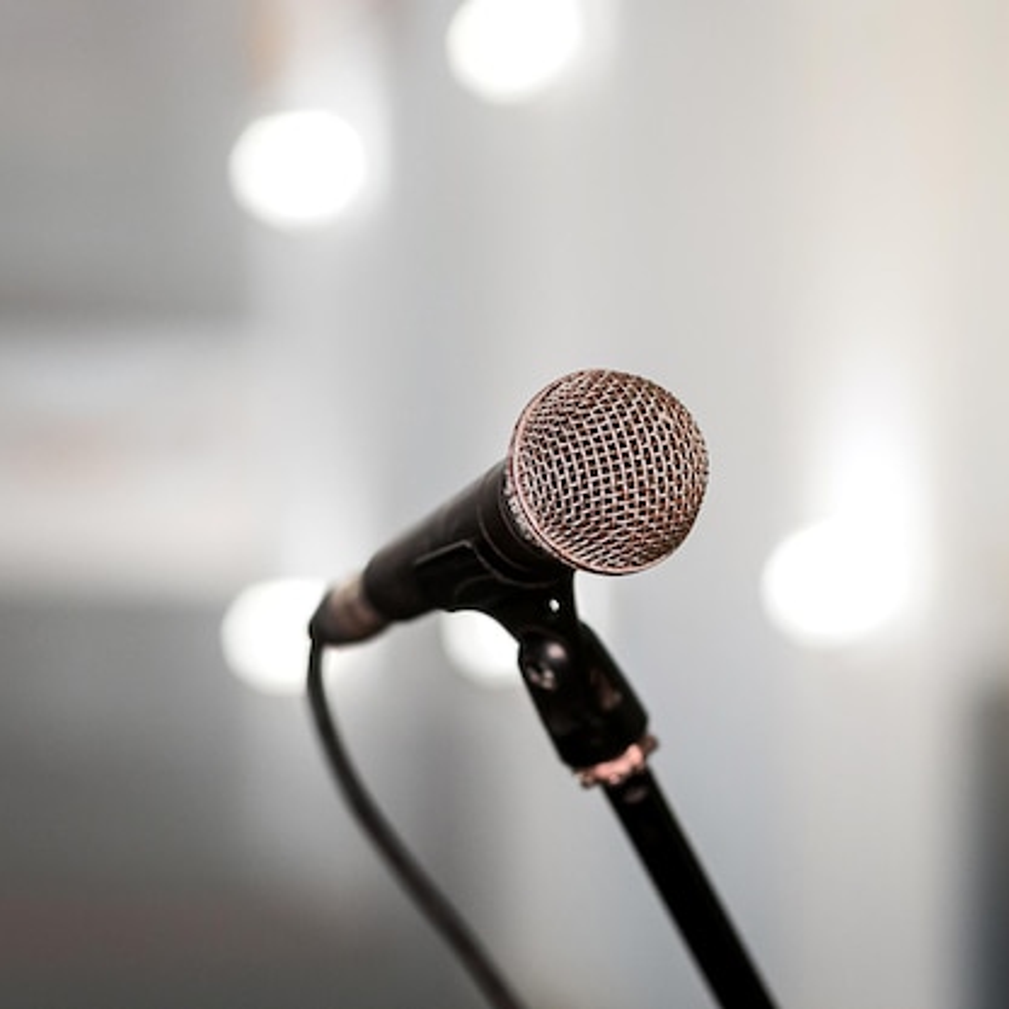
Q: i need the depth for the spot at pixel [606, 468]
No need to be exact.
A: 539 mm
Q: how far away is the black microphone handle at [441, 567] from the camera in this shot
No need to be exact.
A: 588 mm
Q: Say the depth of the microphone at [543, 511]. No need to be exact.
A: 539 mm
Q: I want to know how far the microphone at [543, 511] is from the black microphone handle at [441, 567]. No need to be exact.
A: 59 mm
